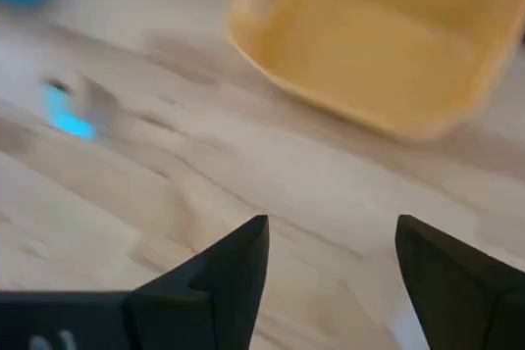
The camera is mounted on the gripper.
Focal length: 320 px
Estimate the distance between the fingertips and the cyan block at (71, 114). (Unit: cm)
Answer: 25.7 cm.
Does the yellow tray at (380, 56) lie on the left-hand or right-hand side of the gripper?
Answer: Right.
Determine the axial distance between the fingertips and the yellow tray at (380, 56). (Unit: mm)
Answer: 145 mm.
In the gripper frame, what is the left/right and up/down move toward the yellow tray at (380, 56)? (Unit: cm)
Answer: 4.2 cm to the right; 5.7 cm up.
